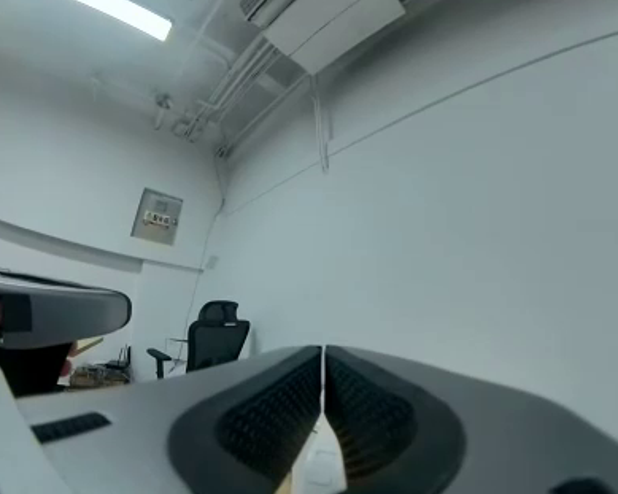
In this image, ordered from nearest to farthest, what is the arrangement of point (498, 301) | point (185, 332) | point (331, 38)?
point (498, 301), point (331, 38), point (185, 332)

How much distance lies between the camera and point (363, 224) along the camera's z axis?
1146 millimetres

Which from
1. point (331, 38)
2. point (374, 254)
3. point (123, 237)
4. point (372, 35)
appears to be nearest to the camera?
point (374, 254)

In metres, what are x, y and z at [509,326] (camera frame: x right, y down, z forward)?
(0.638, 0.268, 0.615)

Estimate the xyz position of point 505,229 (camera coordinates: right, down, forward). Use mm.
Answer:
(673, -52, 672)

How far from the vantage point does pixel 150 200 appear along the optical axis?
2.125 m

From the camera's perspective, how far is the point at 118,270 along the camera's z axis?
191.3 centimetres

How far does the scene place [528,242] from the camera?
611 millimetres

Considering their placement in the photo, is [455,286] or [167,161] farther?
[167,161]

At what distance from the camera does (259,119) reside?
84.67 inches

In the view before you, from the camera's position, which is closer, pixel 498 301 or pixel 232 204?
pixel 498 301

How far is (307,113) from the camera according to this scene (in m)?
1.735

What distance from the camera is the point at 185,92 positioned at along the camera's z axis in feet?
6.246

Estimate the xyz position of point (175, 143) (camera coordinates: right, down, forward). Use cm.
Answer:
(-147.8, -110.7, 233.6)

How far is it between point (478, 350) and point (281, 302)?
109.5 cm

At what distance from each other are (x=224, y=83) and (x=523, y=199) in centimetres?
225.6

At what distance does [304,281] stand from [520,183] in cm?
113.4

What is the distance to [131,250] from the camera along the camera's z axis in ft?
6.451

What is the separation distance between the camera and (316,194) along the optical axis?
1.451 metres

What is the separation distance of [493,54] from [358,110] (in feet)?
2.675

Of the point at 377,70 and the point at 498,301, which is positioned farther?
the point at 377,70

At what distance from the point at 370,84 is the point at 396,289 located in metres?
1.252

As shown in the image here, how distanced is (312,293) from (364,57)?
1638 mm
